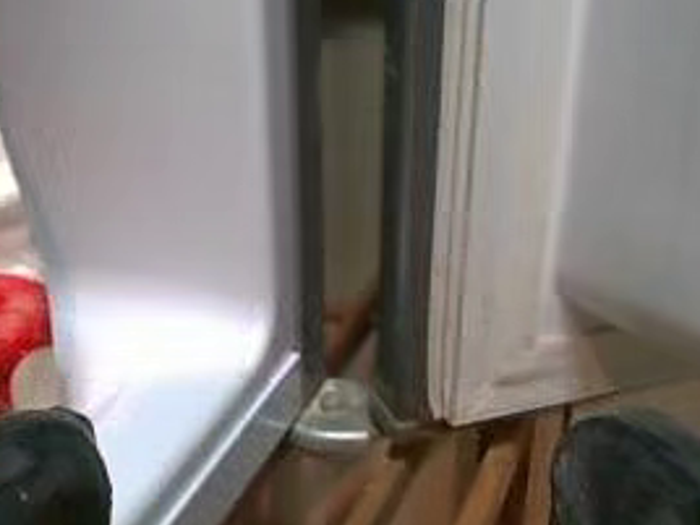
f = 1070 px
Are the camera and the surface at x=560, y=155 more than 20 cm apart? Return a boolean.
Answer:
True
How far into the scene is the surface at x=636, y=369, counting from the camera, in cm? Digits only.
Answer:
32.2
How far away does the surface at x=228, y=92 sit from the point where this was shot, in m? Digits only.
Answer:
0.296
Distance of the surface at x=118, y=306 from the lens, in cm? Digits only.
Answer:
33.3
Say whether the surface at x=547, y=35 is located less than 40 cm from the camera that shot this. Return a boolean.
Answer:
True
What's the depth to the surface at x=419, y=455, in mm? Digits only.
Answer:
354
